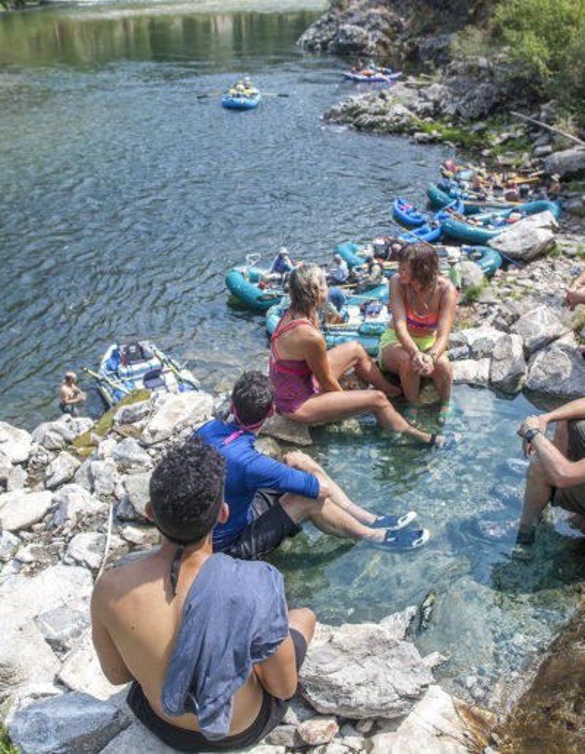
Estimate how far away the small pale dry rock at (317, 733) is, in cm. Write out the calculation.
Opposite edges: (298, 736), (339, 726)
Real span ≈ 23.3 cm
Span in pixels = √((339 − 298)² + (736 − 726)²) = 42 px
Focal length ≈ 670 px
Depth = focal length × real span ÷ span in pixels = 670 × 23.3 ÷ 42 = 371.7 cm
